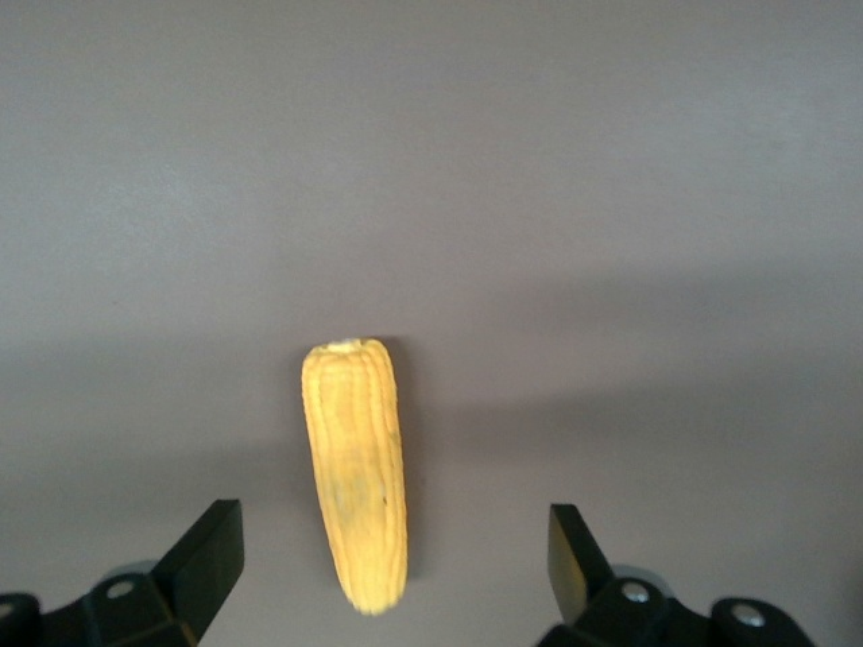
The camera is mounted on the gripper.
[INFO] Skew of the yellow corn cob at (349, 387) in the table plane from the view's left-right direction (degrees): 85
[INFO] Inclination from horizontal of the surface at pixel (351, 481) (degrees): 6
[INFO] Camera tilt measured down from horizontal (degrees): 80
